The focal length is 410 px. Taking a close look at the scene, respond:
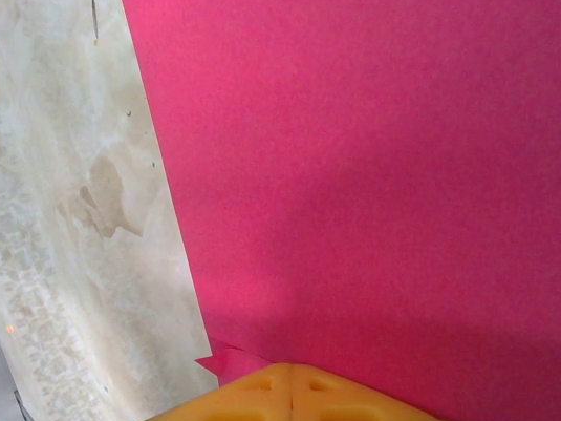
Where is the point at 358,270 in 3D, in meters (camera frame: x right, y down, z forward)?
(0.013, 0.010, 0.070)

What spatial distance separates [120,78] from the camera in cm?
11.0

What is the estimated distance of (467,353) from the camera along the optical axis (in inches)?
2.36

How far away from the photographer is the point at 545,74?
44 mm

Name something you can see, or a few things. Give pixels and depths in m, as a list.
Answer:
- bench [73, 183]: 0.159 m
- paper [397, 161]: 0.060 m

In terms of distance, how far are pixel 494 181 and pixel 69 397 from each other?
1.099 ft

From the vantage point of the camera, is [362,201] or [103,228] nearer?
[362,201]

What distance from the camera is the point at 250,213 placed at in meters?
0.086

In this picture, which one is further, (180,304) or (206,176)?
(180,304)

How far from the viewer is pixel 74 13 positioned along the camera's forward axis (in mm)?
119

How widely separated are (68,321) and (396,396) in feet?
0.692

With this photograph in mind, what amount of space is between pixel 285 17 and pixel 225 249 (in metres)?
0.051

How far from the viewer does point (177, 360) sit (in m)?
0.135

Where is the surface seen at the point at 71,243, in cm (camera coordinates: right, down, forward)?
(-9.1, 1.4, 18.2)

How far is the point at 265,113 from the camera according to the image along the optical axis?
7.5cm

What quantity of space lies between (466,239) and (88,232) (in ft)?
0.480

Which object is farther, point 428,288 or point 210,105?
point 210,105

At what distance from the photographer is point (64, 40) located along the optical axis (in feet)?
0.422
